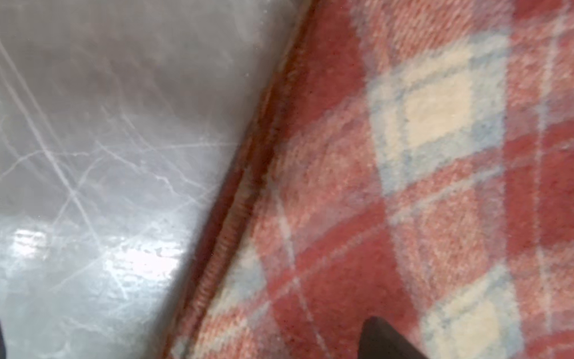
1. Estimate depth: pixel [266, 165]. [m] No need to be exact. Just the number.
0.13
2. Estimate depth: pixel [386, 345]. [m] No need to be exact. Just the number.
0.10
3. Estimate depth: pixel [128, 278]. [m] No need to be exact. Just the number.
0.13
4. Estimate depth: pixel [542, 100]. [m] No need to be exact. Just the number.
0.14
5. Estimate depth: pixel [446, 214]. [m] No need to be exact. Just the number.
0.15
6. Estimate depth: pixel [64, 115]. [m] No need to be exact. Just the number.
0.10
